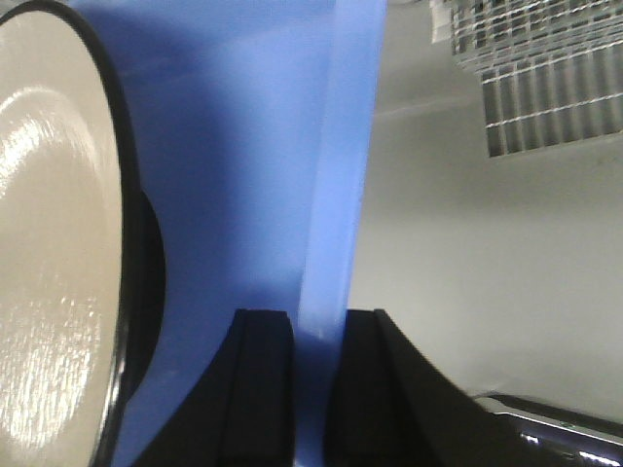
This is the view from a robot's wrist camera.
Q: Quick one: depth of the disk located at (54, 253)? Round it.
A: 17 cm.
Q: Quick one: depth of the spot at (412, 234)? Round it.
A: 122 cm.
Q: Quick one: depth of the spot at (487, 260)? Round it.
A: 110 cm.
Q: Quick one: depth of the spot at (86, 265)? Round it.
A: 16 cm.
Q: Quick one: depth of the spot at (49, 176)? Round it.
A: 18 cm.
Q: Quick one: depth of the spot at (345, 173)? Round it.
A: 11 cm.
